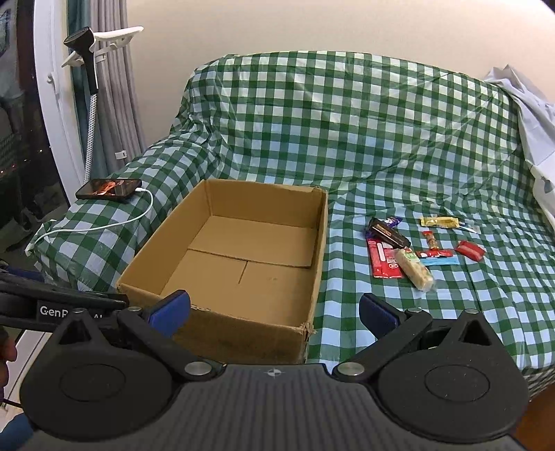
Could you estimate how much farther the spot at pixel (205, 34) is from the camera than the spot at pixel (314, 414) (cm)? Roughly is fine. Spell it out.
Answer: seventy-two centimetres
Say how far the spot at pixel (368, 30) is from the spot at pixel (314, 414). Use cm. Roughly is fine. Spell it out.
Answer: one hundred centimetres
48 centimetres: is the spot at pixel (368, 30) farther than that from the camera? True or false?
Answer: true
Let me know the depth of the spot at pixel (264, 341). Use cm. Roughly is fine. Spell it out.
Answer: thirty centimetres
